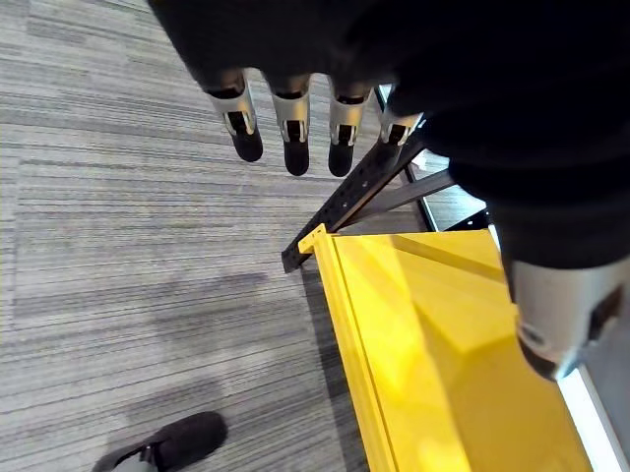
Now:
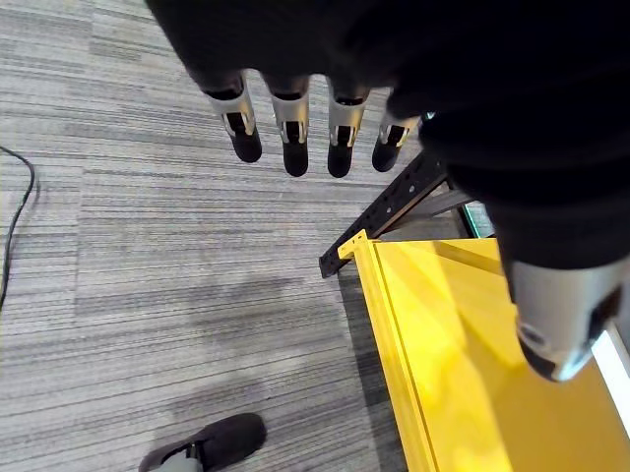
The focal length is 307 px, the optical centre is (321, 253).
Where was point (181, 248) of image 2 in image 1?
[132, 243]
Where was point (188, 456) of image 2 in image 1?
[142, 459]
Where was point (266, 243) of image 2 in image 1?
[225, 237]
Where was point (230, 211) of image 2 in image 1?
[186, 205]
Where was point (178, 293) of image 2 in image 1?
[129, 291]
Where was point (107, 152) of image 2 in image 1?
[47, 141]
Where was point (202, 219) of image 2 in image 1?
[154, 213]
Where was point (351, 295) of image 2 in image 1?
[315, 289]
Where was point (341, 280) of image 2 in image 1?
[304, 274]
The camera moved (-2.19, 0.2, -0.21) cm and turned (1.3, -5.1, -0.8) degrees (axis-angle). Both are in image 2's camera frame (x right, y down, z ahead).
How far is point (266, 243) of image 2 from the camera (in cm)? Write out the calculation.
Same point in image 1: (225, 237)
Lens distortion: small
Corrected for the turn = (225, 237) rotated by (-1.3, 5.1, 0.8) degrees = (255, 243)
Shift in x = 255 - 266 = -11 px
Pixels from centre = 255 - 321 = -66 px
Depth = (focal length · move right - pixels from centre · move ahead) / shift = (307 · (-2.19) - (-66) · (-0.21)) / (-11) = (-672.33 - 13.86) / (-11) = -686.19 / (-11) = 62.4 cm
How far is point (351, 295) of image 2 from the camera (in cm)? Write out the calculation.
Same point in image 1: (315, 289)
Lens distortion: small
Corrected for the turn = (315, 289) rotated by (-1.3, 5.1, 0.8) degrees = (342, 296)
Shift in x = 342 - 351 = -9 px, too small to triangulate
Depth ≈ 64.7 cm
